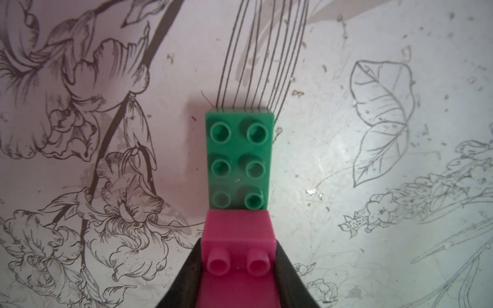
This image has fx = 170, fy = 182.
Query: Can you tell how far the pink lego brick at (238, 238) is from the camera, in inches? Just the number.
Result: 2.9
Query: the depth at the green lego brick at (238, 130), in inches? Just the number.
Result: 3.1
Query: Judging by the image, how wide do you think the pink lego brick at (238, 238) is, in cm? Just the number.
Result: 3.2
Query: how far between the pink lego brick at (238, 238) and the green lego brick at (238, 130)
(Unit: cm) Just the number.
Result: 4.4
